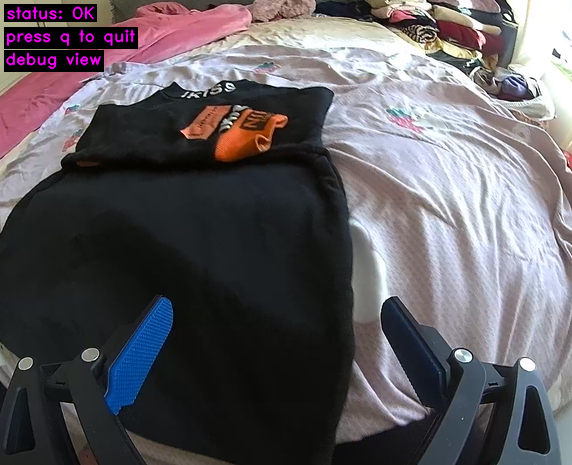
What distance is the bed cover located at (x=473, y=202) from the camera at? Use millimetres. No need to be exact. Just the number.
211
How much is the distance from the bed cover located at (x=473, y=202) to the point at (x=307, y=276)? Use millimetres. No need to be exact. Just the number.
185
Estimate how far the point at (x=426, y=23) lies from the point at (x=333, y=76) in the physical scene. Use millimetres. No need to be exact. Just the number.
1348
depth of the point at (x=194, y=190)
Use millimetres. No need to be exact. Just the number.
219
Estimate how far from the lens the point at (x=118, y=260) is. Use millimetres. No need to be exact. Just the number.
178
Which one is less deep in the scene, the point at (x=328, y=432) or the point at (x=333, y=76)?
point at (x=328, y=432)
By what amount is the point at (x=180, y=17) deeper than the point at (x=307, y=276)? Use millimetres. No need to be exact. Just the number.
617
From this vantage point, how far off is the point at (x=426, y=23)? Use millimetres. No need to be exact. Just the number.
1014
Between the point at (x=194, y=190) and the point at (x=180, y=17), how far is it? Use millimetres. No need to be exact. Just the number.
1104
